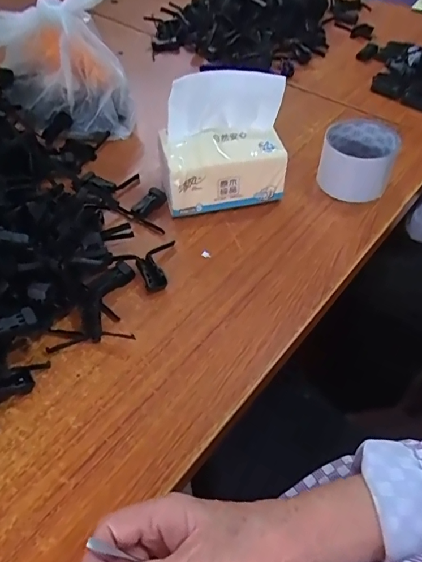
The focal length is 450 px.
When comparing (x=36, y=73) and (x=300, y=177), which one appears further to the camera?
(x=36, y=73)

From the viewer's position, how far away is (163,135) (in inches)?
20.02

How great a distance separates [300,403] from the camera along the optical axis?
1.642ft

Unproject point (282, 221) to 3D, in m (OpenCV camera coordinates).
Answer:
(0.083, -0.069, 0.523)

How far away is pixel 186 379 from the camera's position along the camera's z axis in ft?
1.289

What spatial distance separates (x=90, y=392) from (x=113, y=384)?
20 mm

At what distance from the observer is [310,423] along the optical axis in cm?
48.1

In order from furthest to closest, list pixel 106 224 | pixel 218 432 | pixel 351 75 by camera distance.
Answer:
pixel 351 75
pixel 106 224
pixel 218 432

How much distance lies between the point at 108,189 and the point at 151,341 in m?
0.219

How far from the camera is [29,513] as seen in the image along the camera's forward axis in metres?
0.326

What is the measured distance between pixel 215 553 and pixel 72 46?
0.581 m

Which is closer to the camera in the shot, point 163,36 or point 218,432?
point 218,432

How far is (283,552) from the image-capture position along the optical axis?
271 millimetres

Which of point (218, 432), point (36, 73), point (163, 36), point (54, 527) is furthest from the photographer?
point (163, 36)

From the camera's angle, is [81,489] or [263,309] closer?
[81,489]

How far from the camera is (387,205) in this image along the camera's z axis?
0.536 metres

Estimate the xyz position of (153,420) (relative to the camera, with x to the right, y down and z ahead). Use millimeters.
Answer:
(-47, 114, 368)

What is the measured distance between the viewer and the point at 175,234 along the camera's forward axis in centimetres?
50.7

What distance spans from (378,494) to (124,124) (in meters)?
0.553

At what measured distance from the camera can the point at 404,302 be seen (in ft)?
2.254

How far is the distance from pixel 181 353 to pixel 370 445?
0.174 meters

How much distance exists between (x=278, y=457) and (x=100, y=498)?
0.671 ft

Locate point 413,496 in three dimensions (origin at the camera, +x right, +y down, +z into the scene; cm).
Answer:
(13.2, 14.1, 29.4)
